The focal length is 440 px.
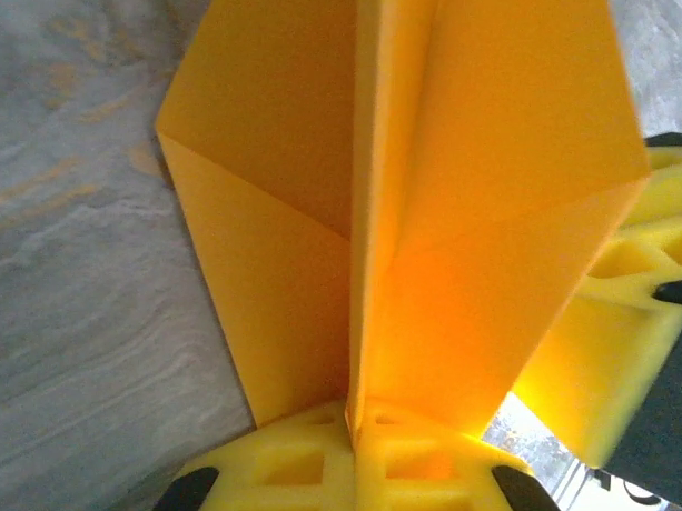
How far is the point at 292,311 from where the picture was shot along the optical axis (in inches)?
2.87

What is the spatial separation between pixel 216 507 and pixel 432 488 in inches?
1.11

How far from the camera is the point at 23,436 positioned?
0.187 feet

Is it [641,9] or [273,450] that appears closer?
[273,450]

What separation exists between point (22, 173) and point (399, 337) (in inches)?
2.33

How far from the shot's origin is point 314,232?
0.220 feet

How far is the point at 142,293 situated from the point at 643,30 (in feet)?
0.647

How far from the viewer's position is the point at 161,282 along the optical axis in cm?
6.4

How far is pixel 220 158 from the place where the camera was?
0.199ft

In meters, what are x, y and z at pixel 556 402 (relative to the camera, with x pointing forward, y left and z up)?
(0.077, -0.039, -0.026)

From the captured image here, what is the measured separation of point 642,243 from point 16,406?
0.098m

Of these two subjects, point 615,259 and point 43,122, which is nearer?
point 43,122

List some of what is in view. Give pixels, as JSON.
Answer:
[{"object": "paper plane", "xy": [430, 213]}]

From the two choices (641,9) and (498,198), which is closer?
(498,198)

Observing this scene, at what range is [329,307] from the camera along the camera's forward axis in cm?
7.4

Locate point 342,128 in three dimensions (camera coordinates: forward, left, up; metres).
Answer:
(0.061, 0.000, 0.018)

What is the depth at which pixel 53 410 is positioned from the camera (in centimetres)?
5.9

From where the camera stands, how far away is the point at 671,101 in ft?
0.682
